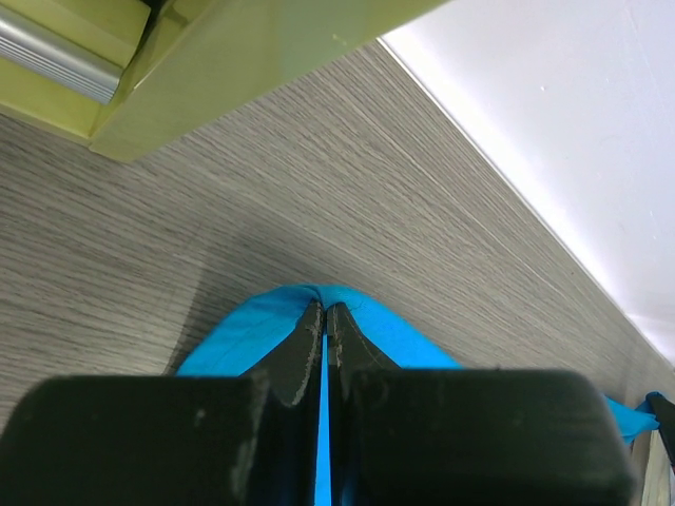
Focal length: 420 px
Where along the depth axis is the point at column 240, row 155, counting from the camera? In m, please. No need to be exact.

0.18 m or so.

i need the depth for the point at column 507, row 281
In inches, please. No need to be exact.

Its depth is about 13 in.

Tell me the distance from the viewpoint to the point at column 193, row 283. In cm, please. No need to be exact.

Its depth is about 17 cm.

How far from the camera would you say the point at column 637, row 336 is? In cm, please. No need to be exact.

Its depth is about 53 cm.

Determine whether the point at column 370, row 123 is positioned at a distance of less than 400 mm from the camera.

Yes.

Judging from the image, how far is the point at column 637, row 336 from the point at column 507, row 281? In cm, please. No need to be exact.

About 34 cm apart.

